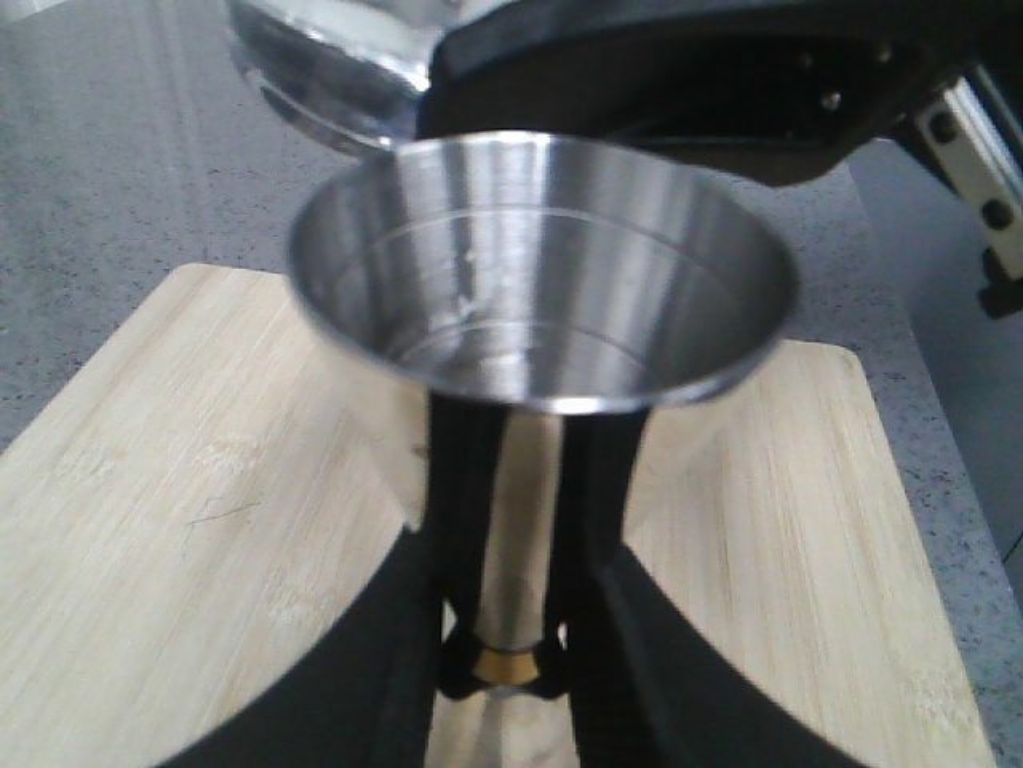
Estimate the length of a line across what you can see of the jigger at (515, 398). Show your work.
Actual size ≈ 7.3 cm
Endpoints: (515, 133), (517, 693)
Apparent size = √((517 − 515)² + (693 − 133)²) = 560 px
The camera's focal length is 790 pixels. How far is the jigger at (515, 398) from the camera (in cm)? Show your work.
Distance = focal length × actual size / apparent size = 790 × 7.3 / 560 = 10.3 cm
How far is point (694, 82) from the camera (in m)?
0.112
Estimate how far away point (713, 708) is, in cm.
7.2
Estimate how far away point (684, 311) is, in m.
0.089
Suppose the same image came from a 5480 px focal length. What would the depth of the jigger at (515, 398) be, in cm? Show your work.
Distance = focal length × actual size / apparent size = 5480 × 7.3 / 560 = 71.4 cm
